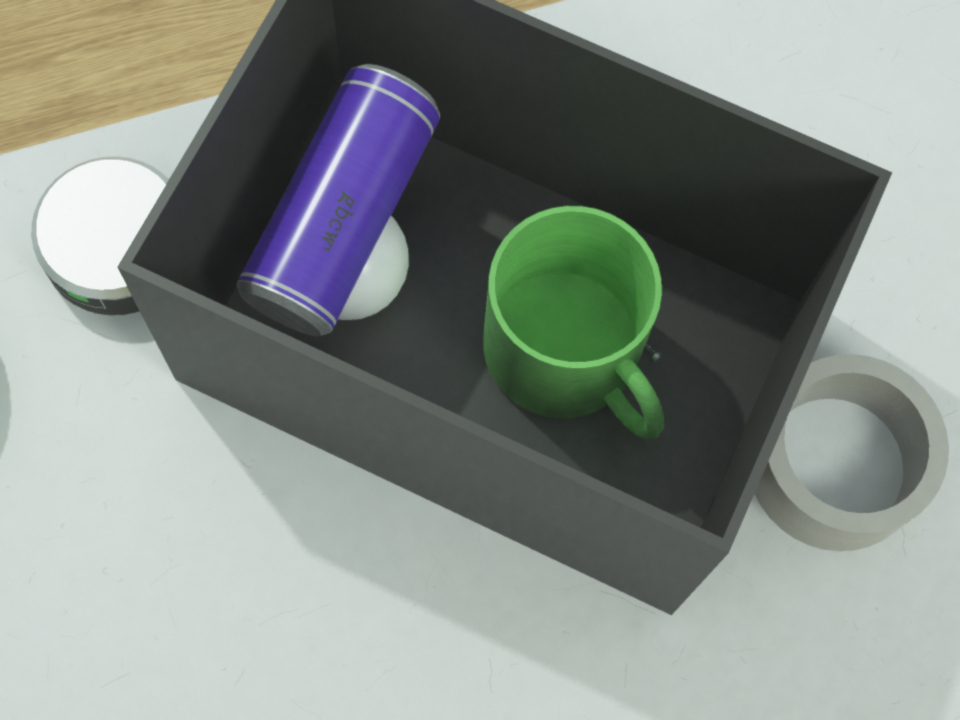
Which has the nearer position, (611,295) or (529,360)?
(529,360)

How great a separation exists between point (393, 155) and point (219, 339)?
0.427ft

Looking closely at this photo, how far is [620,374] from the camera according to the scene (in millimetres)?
790

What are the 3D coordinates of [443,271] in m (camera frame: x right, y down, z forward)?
(-0.021, -0.050, 0.890)

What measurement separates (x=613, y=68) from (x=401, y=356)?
0.697ft

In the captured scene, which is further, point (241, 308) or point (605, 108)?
point (241, 308)

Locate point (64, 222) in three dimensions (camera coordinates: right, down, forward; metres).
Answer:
(-0.227, -0.075, 0.858)

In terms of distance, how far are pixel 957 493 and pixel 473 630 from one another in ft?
0.907

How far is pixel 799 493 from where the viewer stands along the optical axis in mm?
809

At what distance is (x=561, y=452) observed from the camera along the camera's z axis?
0.859 m

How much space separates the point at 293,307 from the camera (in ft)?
2.506

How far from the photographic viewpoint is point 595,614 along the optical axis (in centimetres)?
83.5

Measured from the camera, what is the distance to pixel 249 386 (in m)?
0.801

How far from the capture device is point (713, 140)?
0.772 metres

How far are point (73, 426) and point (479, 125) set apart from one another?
0.914 ft

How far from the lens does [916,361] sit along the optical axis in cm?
88.5

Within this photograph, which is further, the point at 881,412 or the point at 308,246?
the point at 881,412

